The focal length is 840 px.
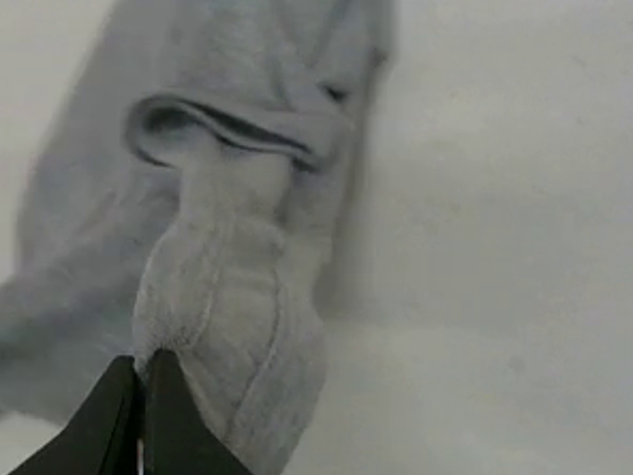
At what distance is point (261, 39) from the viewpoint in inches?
14.57

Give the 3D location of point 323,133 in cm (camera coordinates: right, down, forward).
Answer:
(0.2, -4.1, 34.3)

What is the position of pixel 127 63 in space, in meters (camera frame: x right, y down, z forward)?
(-0.101, -0.093, 0.443)

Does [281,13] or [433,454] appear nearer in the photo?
[433,454]

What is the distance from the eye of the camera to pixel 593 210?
0.307 meters

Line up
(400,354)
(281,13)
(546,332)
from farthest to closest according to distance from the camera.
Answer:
1. (281,13)
2. (400,354)
3. (546,332)

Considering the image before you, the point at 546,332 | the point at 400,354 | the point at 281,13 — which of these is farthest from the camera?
the point at 281,13

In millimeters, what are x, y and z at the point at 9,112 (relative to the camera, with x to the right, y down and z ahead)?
(-196, -81, 518)

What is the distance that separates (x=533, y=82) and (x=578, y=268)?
0.075m

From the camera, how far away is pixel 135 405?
0.118m

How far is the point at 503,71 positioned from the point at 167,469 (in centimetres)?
28.0

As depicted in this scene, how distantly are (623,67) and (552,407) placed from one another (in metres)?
0.122

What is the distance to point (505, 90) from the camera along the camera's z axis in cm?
33.8

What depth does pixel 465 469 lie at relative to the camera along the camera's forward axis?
30.2 centimetres

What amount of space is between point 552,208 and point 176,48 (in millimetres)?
193

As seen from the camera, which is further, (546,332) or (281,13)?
(281,13)

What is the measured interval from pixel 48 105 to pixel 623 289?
34.4 centimetres

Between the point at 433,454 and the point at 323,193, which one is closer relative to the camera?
the point at 433,454

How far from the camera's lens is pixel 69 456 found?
0.094 metres

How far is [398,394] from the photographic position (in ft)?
1.059

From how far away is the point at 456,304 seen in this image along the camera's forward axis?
1.057ft

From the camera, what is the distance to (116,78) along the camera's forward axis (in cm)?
44.3

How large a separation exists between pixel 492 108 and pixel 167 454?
268mm
